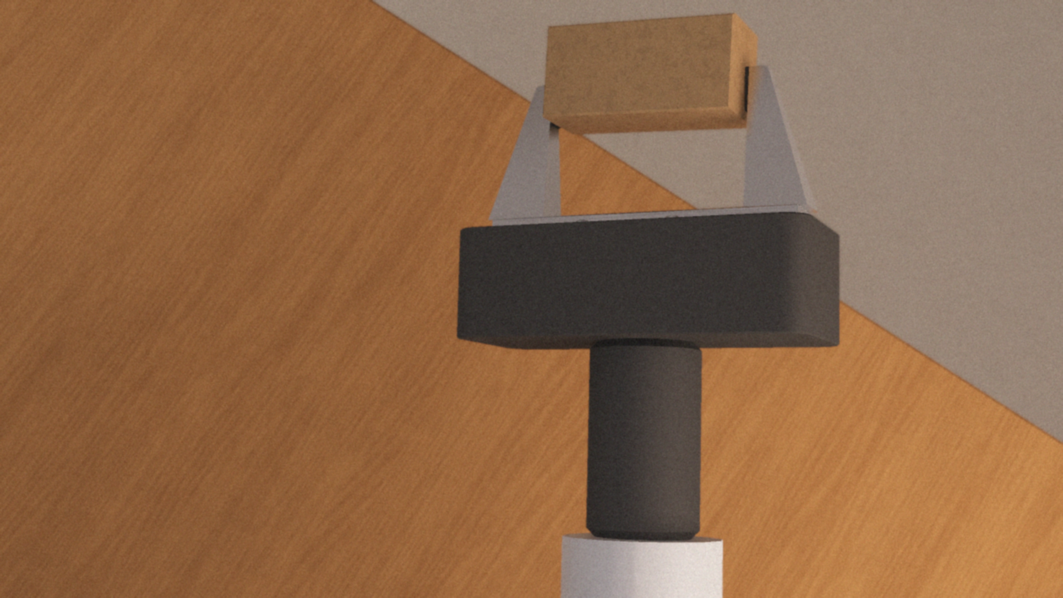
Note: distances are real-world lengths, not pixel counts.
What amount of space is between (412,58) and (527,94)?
945mm

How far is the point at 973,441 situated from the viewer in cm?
73.3

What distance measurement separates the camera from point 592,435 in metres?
0.504

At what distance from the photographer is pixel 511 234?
20.05 inches

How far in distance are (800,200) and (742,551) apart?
0.277m

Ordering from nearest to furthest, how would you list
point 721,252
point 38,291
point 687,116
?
point 721,252
point 687,116
point 38,291

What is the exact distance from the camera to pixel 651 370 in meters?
0.493

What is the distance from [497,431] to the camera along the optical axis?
71.3 cm

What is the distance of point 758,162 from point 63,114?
15.55 inches

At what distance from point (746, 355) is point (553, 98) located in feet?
0.833

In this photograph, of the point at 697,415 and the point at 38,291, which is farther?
the point at 38,291

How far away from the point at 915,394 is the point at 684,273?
30.0cm

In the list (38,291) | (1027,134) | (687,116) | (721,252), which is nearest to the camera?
(721,252)

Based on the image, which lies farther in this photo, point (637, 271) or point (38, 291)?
point (38, 291)

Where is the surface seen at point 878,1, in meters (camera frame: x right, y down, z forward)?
(0.430, -0.369, 1.742)

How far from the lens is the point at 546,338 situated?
50.9 centimetres

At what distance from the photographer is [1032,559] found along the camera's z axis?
72.4 centimetres

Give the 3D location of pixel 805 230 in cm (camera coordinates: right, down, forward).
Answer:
(9.1, -2.3, 46.9)

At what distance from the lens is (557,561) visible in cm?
70.3

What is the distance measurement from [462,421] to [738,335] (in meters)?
0.263

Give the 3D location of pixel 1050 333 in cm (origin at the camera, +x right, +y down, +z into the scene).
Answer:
(62.2, 4.1, 168.3)

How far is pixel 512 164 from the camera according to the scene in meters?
0.539

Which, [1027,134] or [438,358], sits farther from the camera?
[1027,134]
